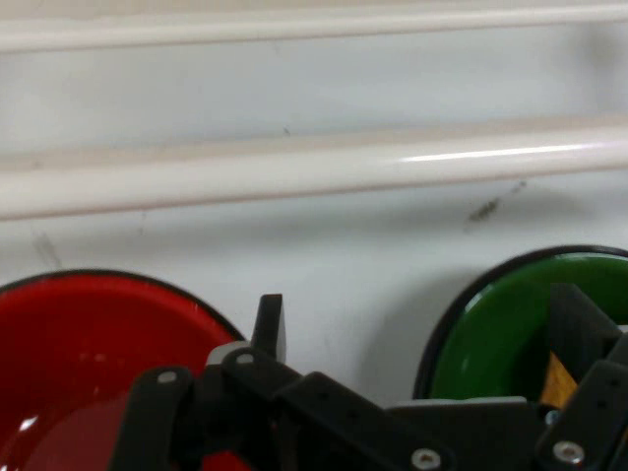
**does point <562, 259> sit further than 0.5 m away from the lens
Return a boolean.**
False

